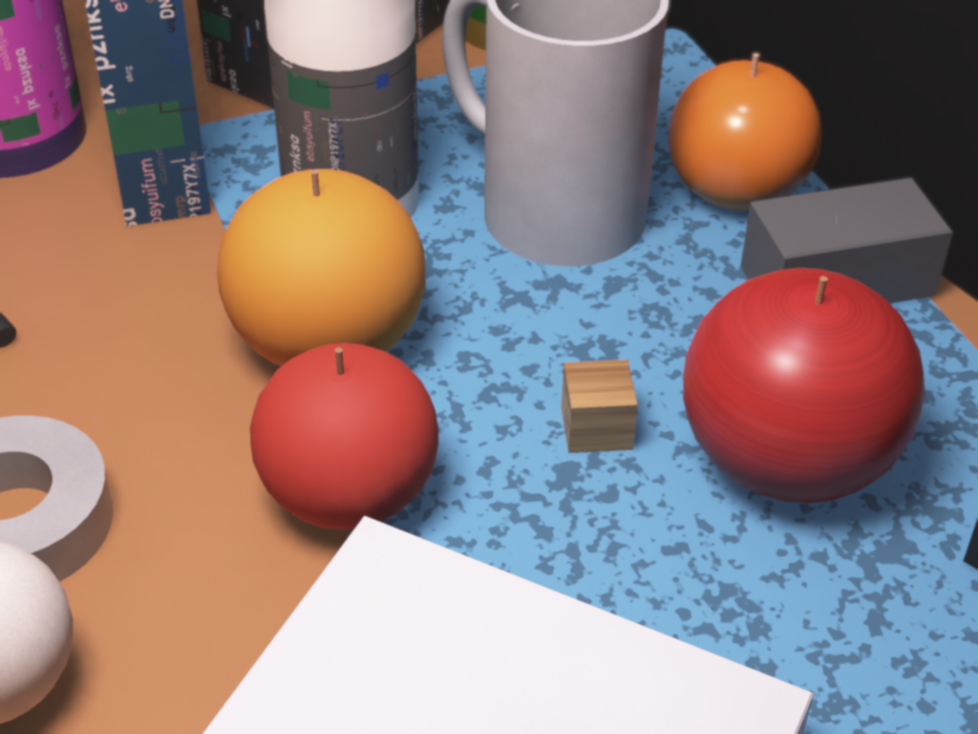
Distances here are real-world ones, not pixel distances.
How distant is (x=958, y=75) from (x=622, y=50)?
546mm

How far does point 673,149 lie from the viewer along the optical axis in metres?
0.669

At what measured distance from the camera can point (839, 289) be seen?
0.532 m

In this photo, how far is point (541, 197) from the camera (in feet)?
2.083

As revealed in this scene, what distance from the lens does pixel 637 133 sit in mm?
624

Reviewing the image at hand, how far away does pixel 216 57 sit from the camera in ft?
2.426

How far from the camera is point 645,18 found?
24.91 inches

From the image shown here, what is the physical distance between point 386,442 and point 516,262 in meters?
0.165

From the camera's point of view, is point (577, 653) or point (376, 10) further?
point (376, 10)

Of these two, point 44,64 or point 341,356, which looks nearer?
point 341,356

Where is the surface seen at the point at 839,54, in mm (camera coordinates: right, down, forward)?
(255, -227, 1149)

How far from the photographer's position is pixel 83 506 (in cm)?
53.3

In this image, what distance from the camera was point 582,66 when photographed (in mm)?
590

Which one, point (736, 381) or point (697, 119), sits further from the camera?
point (697, 119)

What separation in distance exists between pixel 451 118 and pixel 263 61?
0.090m

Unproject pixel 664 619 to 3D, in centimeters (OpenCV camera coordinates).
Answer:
(5.8, 8.4, 52.3)

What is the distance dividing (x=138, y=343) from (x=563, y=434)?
0.566ft
